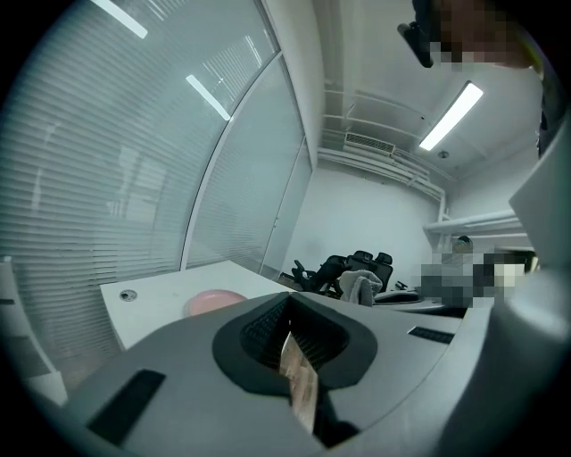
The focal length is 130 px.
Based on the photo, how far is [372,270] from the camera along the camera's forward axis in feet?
5.71

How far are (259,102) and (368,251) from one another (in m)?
2.62

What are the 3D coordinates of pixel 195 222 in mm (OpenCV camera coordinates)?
(-455, -20, 606)

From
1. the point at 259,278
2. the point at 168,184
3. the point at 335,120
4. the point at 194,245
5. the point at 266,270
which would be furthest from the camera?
the point at 335,120

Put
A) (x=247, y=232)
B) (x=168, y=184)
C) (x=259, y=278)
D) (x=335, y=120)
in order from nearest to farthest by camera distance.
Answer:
(x=168, y=184)
(x=259, y=278)
(x=247, y=232)
(x=335, y=120)

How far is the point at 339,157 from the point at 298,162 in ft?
3.51

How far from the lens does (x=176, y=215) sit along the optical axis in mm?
494

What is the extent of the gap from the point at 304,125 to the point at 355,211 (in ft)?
5.63

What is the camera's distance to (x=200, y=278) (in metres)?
0.57

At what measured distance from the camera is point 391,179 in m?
2.21

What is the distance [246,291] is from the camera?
622 millimetres

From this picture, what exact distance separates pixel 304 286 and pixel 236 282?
4.283 ft

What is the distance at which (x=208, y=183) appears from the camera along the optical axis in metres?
0.60

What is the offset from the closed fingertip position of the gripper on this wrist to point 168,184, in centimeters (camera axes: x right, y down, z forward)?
(-47.0, -21.9, 30.6)

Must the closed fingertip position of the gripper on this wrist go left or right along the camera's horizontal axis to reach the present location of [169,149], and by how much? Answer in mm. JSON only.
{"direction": "left", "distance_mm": 443}

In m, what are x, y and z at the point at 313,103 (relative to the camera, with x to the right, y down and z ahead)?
(0.354, -1.583, 1.363)

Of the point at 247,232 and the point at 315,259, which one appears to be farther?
the point at 315,259

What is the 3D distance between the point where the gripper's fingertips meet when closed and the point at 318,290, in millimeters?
1818

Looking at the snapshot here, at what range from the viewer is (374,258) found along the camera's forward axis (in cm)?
220.1

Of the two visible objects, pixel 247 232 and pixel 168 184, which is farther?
pixel 247 232

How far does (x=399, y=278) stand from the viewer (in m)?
2.06

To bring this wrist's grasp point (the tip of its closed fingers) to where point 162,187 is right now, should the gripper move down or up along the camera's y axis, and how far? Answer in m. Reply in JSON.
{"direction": "up", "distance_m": 0.202}

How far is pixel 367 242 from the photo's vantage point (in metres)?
2.25

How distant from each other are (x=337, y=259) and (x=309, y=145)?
5.288 feet

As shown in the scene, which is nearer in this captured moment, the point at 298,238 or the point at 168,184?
the point at 168,184

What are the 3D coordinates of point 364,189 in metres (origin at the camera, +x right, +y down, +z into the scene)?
(1.501, -0.710, 2.328)

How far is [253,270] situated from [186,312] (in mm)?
1105
